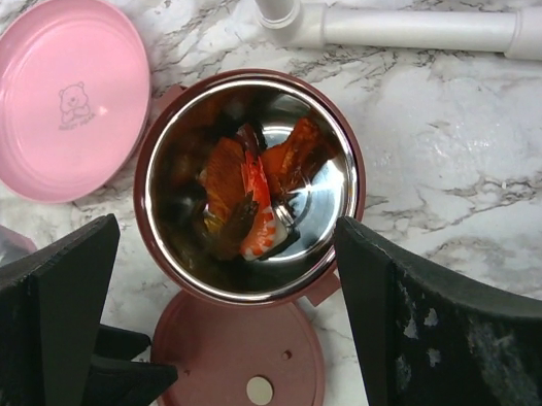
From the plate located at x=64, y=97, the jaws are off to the right as seen in the photo.
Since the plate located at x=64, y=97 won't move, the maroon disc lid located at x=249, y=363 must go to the left in the image to meet it.
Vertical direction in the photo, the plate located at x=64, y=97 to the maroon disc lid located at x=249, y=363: down.
